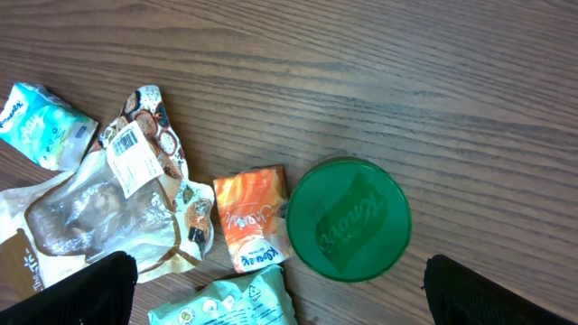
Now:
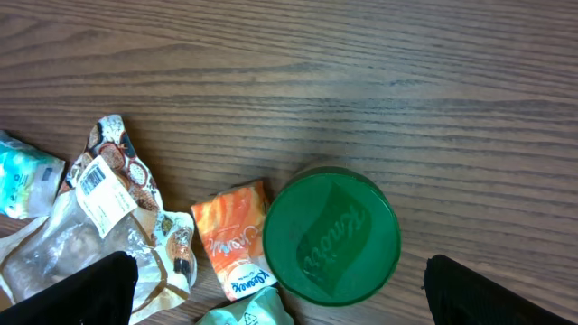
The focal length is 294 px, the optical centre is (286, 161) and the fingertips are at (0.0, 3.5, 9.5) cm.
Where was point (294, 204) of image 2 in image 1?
[319, 186]
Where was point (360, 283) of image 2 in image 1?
[370, 264]
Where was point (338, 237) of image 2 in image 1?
[355, 219]
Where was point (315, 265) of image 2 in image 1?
[330, 243]
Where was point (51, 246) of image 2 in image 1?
[77, 199]
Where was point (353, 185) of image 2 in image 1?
[376, 175]
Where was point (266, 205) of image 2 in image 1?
[284, 188]
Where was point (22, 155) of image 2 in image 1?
[62, 111]
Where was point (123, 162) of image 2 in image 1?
[155, 130]
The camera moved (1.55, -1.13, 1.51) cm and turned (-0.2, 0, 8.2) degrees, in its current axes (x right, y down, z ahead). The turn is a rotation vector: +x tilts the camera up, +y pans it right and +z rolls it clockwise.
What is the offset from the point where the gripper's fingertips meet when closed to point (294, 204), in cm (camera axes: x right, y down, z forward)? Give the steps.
Same point in image 1: (319, 186)
Lens distortion: small
With the camera's turn undone = (319, 186) rotated by (0.2, 0, -8.2) degrees = (322, 180)
Disparity in x = 322 - 294 = 28 px
Pixels from centre = 322 - 286 = 36 px
Depth = (focal length * move right - pixels from centre * move ahead) / disparity = (294 * 1.55 - 36 * 1.51) / 28 = (455.7 - 54.36) / 28 = 401.34 / 28 = 14.3 cm
Right of the camera = (x - centre x) * depth / focal length = (294 - 286) * 14.3 / 294 = 0.4 cm
Down from the camera = (y - centre y) * depth / focal length = (204 - 161) * 14.3 / 294 = 2.1 cm
From the fingertips = (right, down, depth) - fingertips = (0.4, 2.1, 14.3) - (0.0, 3.5, 9.5) = (0.4, -1.4, 4.8) cm
Is that point where the fingertips would close? no
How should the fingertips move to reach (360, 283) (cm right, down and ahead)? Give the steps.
Same point in image 1: (370, 264)
Lens distortion: small
With the camera's turn undone = (370, 264) rotated by (0.2, 0, -8.2) degrees = (384, 250)
Disparity in y = 250 - 283 = -33 px
Pixels from centre = 250 - 161 = 89 px
Depth = (focal length * move down - pixels from centre * move ahead) / disparity = (294 * (-1.13) - 89 * 1.51) / (-33) = (-332.22 - 134.39) / (-33) = -466.61 / (-33) = 14.1 cm
Right of the camera = (x - centre x) * depth / focal length = (360 - 286) * 14.1 / 294 = 3.5 cm
Down from the camera = (y - centre y) * depth / focal length = (283 - 161) * 14.1 / 294 = 5.9 cm
From the fingertips = (right, down, depth) - fingertips = (3.5, 5.9, 14.1) - (0.0, 3.5, 9.5) = (3.5, 2.4, 4.6) cm
Is that point where the fingertips would close? no
